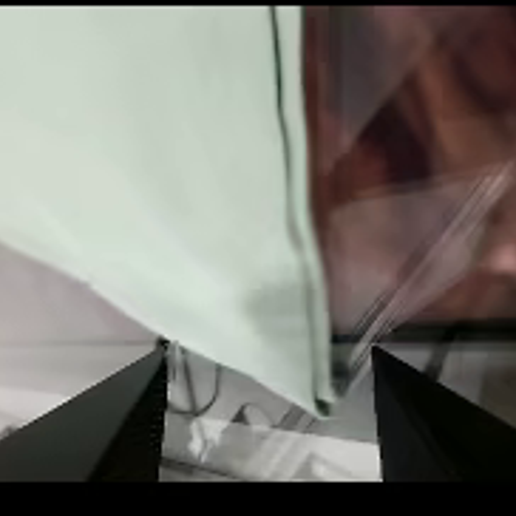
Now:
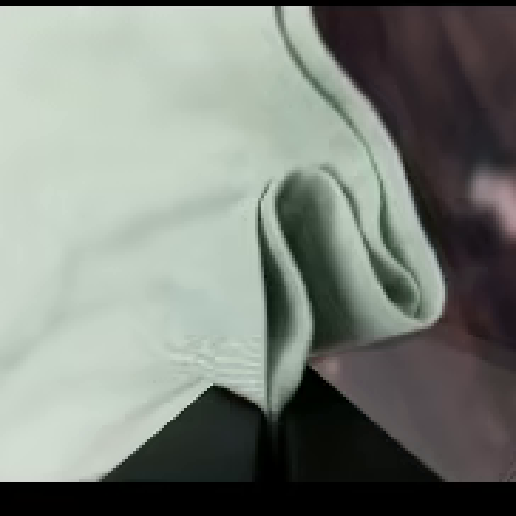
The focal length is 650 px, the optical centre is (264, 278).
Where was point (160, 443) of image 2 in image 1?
on the gripper
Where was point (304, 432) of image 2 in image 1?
on the gripper
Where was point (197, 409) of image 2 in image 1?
on the gripper
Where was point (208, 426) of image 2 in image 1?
on the gripper
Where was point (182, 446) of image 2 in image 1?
on the gripper
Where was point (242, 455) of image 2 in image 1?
on the gripper
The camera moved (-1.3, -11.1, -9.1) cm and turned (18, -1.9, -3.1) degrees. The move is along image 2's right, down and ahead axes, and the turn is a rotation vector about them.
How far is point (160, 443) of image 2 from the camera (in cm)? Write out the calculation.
In image 1: it moves with the camera, so can't triangulate
Depth ≈ 11.1 cm
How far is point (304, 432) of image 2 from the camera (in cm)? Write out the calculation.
In image 1: it moves with the camera, so can't triangulate
Depth ≈ 11.7 cm
